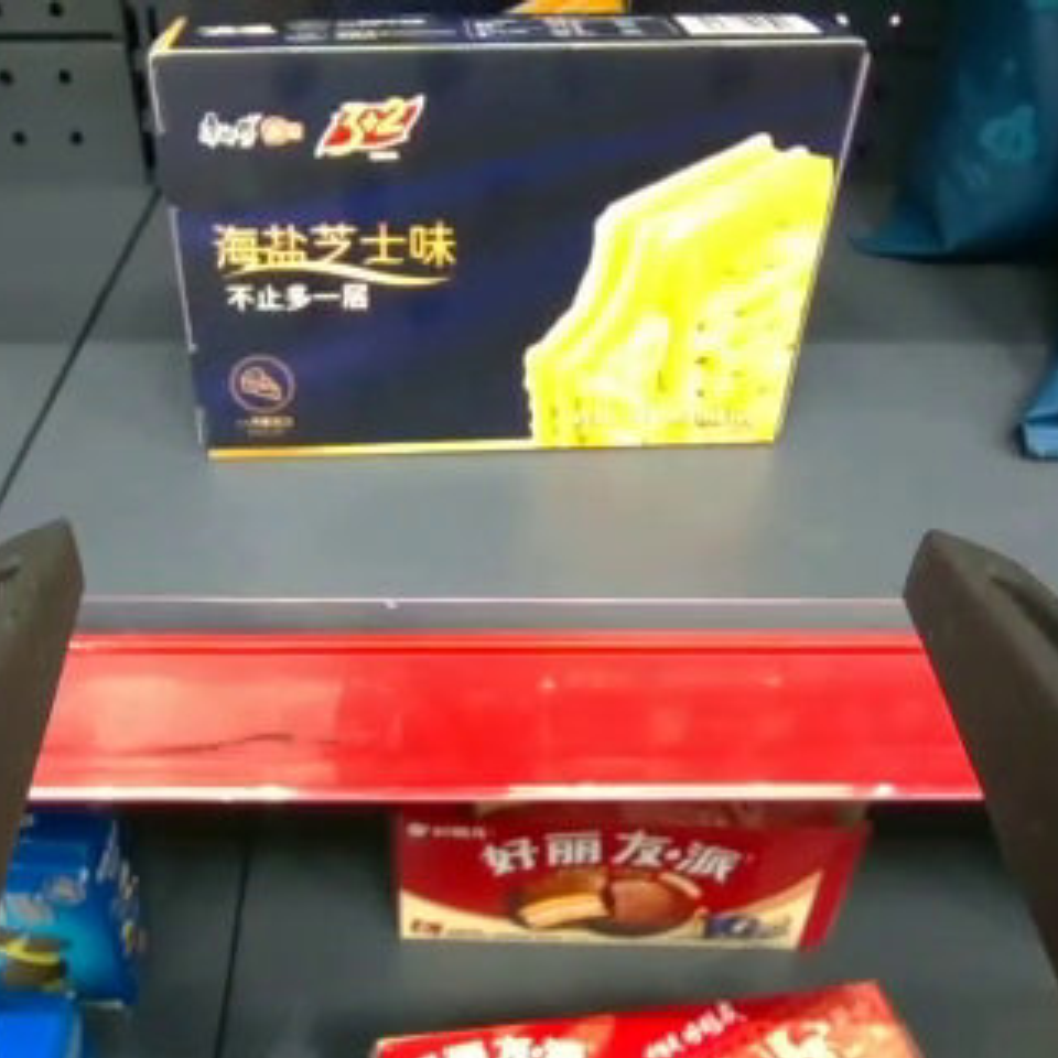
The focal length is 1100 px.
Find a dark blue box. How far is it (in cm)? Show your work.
Position in the image: (510, 243)
Opposite edges: (177, 241), (828, 224)
Size in the image = sqrt((828 - 177)^2 + (241 - 224)^2) = 651 px
Real size ≈ 17.5 cm
Depth = focal length * real size / size in the image = 1100 * 17.5 / 651 = 29.6 cm
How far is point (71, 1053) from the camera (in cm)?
49.7
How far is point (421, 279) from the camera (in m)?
0.290
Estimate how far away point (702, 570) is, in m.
0.269
